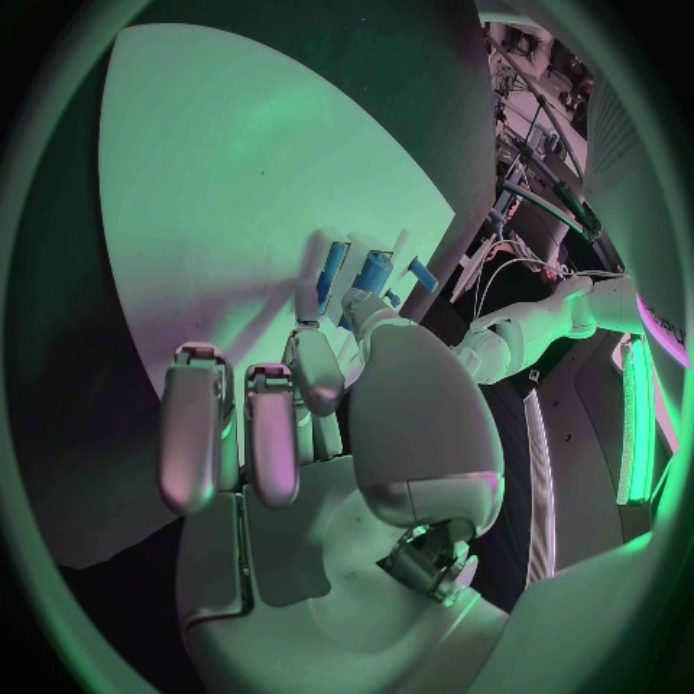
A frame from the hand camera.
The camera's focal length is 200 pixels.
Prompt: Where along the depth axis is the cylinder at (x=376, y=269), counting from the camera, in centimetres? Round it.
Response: Approximately 14 centimetres.

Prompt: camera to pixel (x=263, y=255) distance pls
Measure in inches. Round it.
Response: Approximately 4 inches.

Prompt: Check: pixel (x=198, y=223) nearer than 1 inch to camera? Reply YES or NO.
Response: NO.

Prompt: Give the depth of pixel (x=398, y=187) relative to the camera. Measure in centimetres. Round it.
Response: Approximately 14 centimetres.

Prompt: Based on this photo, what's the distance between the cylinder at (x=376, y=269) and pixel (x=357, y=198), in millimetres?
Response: Approximately 44 millimetres.

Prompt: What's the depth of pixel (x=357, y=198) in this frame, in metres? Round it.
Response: Approximately 0.12 metres.

